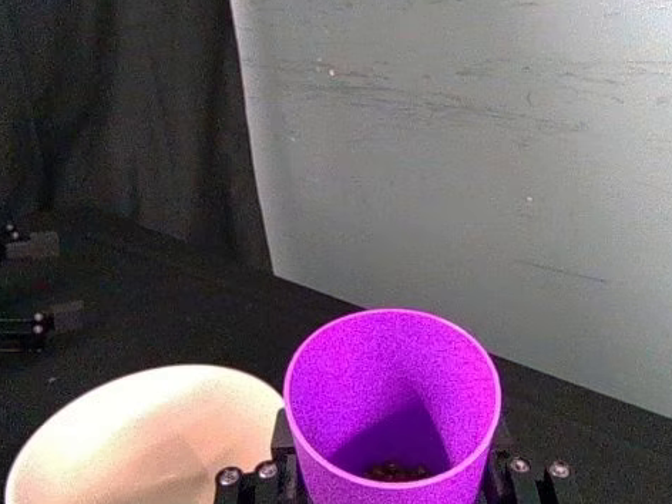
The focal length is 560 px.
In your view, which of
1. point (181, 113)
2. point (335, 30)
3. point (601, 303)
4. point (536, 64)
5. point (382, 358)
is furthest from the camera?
point (181, 113)

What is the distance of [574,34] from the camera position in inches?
24.21

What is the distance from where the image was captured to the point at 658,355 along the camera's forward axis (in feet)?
2.252

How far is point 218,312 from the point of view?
1.812 ft

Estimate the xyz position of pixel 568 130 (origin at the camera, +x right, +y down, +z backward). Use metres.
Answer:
(0.278, -0.146, -0.655)

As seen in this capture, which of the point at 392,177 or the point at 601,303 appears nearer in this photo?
the point at 601,303

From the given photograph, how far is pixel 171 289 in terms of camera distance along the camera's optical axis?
59.7cm

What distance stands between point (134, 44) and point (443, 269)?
0.577 m

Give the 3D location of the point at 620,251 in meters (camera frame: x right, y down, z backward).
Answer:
(0.344, -0.001, -0.669)

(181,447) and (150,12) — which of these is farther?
(150,12)

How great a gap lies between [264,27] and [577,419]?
2.460 feet

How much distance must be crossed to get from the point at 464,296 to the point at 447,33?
14.68 inches

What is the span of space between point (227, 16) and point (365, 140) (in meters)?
0.277

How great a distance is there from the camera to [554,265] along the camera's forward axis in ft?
2.385

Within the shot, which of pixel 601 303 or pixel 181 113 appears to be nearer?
pixel 601 303

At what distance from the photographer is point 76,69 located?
31.73 inches

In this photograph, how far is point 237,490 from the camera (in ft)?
0.445

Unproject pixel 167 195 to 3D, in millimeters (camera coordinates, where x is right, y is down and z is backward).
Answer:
(-284, -96, -949)

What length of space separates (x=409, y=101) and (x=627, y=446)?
0.533 metres

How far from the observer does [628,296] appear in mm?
682

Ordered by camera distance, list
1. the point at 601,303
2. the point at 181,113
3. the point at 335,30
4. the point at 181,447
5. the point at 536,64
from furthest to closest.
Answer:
1. the point at 181,113
2. the point at 335,30
3. the point at 601,303
4. the point at 536,64
5. the point at 181,447

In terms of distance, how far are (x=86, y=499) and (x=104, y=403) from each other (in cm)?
4.9

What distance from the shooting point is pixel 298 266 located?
3.411 ft
